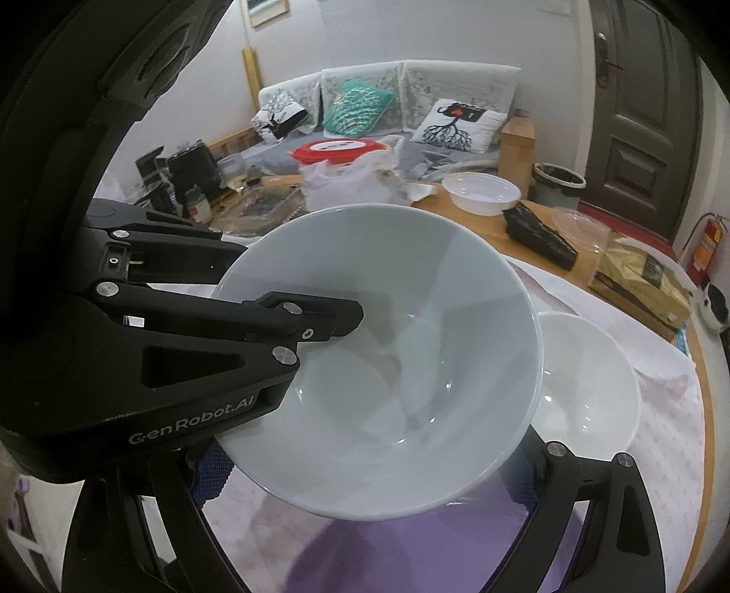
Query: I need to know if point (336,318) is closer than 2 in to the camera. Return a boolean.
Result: False
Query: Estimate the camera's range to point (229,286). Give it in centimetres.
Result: About 10 cm
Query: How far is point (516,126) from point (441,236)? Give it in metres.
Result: About 1.15 m
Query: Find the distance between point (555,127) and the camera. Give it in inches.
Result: About 40 in
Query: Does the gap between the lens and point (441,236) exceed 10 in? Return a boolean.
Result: False
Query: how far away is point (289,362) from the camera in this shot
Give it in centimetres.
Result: About 7 cm
